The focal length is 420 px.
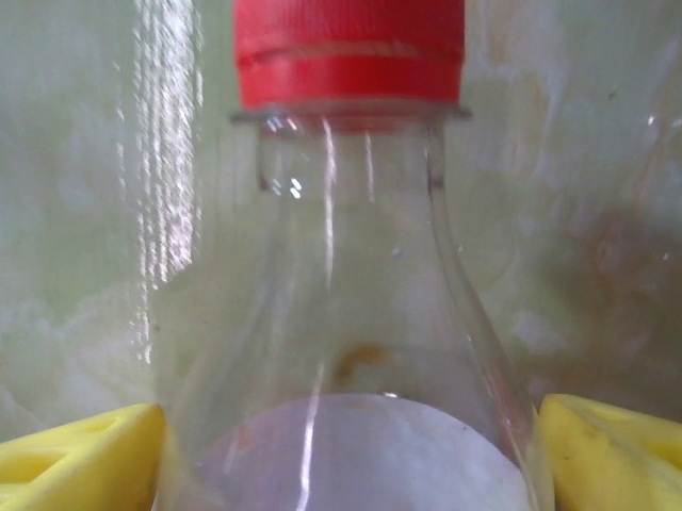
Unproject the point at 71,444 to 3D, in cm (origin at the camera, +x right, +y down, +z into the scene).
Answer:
(-4.9, 3.4, 7.3)

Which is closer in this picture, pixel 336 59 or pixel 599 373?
pixel 336 59

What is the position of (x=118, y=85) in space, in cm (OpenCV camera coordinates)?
(-4.8, -3.6, 8.7)

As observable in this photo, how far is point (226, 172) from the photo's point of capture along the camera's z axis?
91 millimetres

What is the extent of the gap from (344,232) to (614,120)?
2.39 inches

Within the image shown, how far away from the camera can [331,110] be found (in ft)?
0.249

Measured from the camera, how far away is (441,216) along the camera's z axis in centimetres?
9.2

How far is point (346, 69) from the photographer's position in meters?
0.067

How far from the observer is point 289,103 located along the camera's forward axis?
0.236 feet

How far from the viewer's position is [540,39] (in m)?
0.082

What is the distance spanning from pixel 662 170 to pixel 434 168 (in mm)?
48

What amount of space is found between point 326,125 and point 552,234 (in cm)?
5.5

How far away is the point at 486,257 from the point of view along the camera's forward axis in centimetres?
9.3

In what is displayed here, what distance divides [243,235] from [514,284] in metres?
0.063

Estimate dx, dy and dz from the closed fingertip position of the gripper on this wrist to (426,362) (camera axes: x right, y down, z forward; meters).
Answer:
(0.018, -0.012, 0.004)

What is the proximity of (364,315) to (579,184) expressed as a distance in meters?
0.055

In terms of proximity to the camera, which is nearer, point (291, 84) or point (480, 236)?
point (291, 84)

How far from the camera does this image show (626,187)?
88 millimetres

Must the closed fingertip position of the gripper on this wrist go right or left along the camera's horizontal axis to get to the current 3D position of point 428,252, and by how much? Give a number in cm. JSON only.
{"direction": "right", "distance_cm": 1.7}

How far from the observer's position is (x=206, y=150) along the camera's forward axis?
9.0 centimetres

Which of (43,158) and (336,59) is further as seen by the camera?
(43,158)

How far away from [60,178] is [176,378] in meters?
0.054

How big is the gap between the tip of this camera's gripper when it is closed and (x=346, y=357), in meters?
0.014

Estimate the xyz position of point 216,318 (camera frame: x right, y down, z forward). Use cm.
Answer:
(-3.1, 1.5, 10.0)
